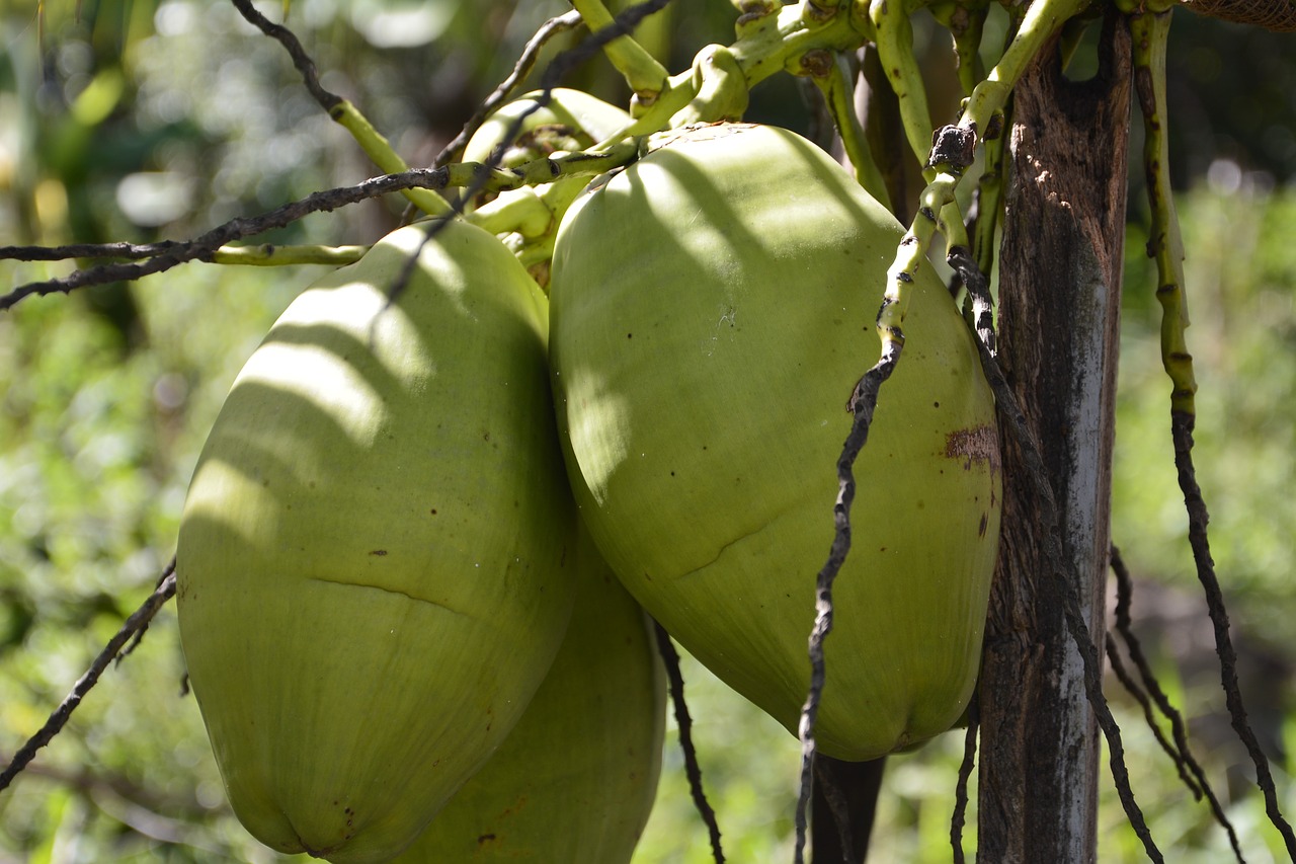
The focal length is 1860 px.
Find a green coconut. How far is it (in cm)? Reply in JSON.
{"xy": [762, 430], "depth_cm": 63.8}
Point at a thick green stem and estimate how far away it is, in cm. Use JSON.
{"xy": [852, 129], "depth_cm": 78.8}
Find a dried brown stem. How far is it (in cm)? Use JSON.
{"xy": [508, 83], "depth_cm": 83.3}
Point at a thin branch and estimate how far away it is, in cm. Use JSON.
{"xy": [1050, 537], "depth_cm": 63.8}
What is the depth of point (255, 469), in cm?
67.3
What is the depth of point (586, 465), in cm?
67.9
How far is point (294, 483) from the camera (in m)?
0.664
